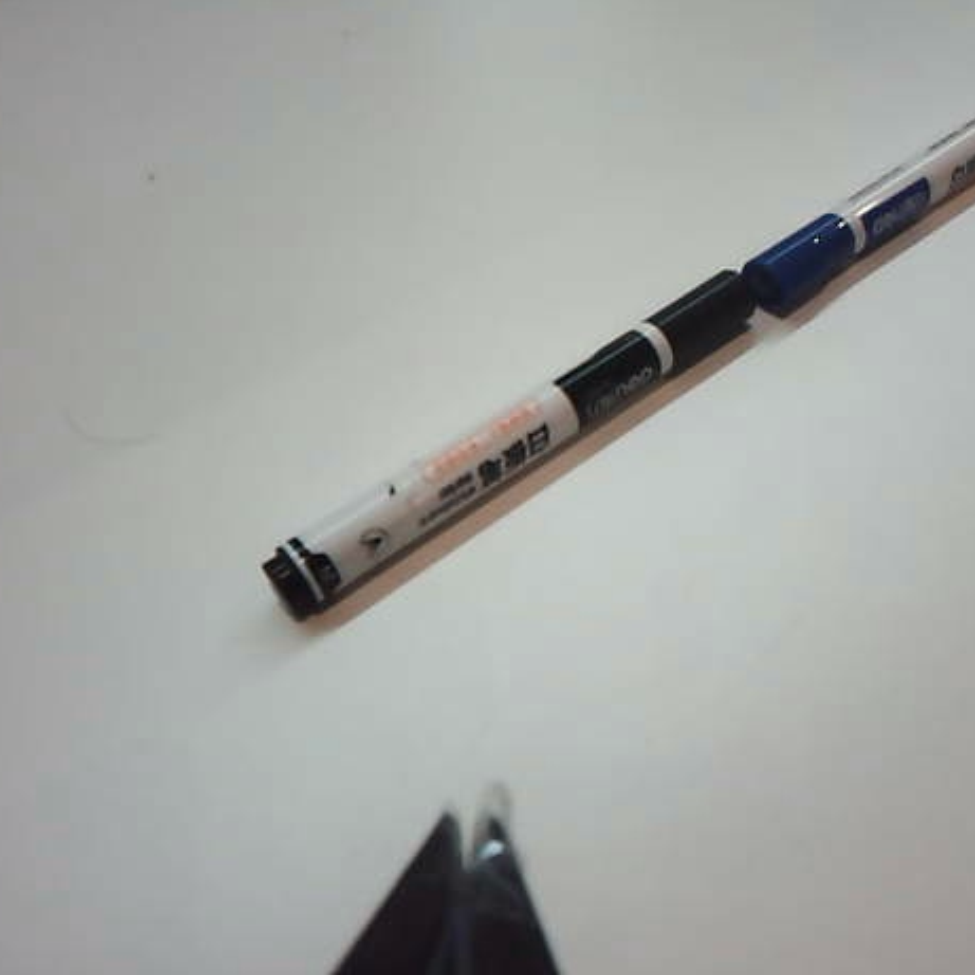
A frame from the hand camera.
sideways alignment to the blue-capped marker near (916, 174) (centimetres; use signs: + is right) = 11
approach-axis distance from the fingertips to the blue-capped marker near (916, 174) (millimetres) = 221
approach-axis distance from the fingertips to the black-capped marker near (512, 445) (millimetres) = 135
